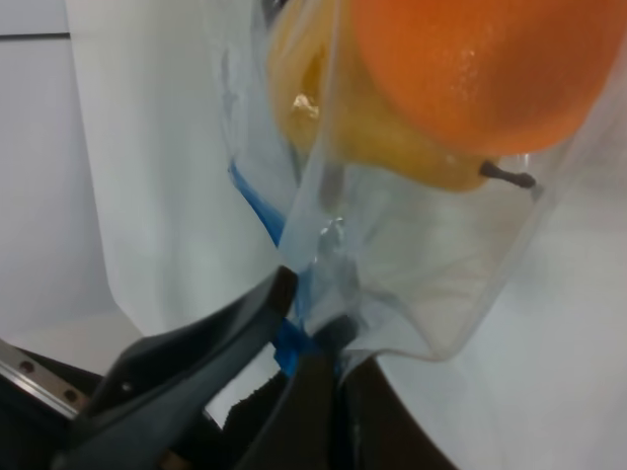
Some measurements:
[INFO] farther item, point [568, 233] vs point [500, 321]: point [500, 321]
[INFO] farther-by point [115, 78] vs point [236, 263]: 12.8cm
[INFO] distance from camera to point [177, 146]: 49.5cm
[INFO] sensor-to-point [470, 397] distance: 28.1cm
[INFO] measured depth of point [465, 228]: 23.1cm
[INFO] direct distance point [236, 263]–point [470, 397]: 22.2cm
